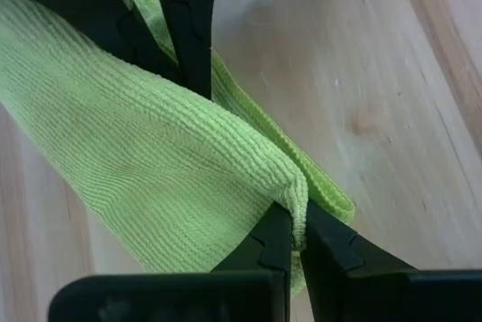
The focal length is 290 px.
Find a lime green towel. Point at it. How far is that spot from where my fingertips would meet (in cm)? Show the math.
Where the fingertips would meet: pixel (300, 209), depth ≈ 10.9 cm
Lime green towel: pixel (178, 162), depth ≈ 11.1 cm
Ahead = object depth − fingertip depth = 11.1 − 10.9 = 0.2 cm
Right of the fingertips ≈ -4.6 cm
Down from the fingertips ≈ -1.7 cm
Total distance = √(ahead² + right² + down²) = √(0.2² + (-4.6)² + (-1.7)²) = 4.9 cm
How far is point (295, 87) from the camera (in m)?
0.12
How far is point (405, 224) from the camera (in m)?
0.10
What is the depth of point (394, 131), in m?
0.11
